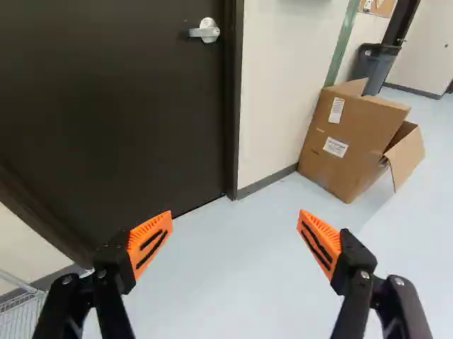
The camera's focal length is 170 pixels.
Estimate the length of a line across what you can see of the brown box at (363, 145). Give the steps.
Real span ≈ 73.8 cm
Opposite edges: (314, 113), (409, 175)
Span in pixels = √((409 - 314)² + (175 - 113)²) = 113 px
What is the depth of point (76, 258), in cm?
75.5
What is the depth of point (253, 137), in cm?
100.5
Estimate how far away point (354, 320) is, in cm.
8.2
